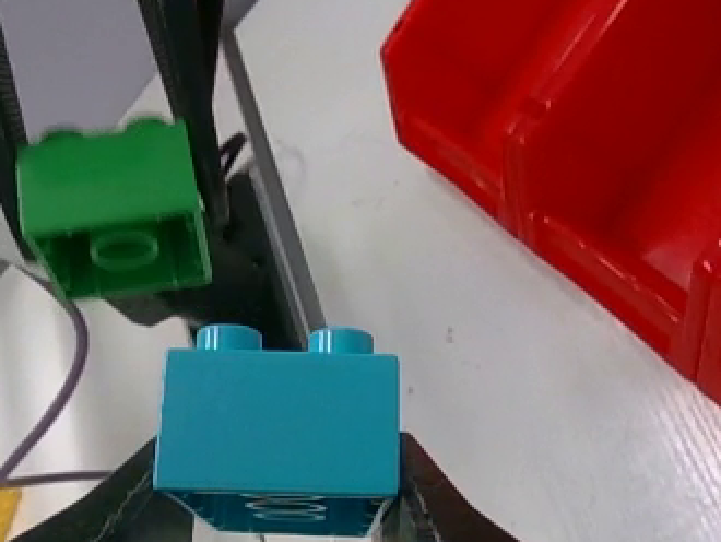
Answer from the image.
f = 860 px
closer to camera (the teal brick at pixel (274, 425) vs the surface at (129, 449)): The teal brick at pixel (274, 425)
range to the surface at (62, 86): 823 mm
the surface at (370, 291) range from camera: 551 mm
